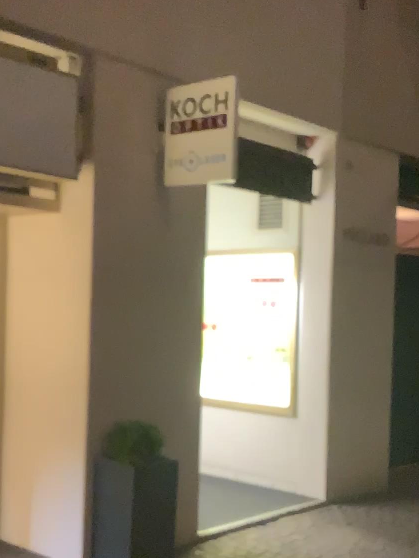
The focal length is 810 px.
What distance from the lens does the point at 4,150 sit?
4.46 metres

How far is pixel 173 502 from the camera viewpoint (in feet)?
16.2

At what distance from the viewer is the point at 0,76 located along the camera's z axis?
14.5ft

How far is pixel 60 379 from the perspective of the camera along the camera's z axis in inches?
196

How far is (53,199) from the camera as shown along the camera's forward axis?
194 inches

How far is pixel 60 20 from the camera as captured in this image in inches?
184

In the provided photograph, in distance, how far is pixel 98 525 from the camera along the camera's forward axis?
187 inches

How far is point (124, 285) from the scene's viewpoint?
4966mm

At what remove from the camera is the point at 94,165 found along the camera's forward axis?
4882 millimetres
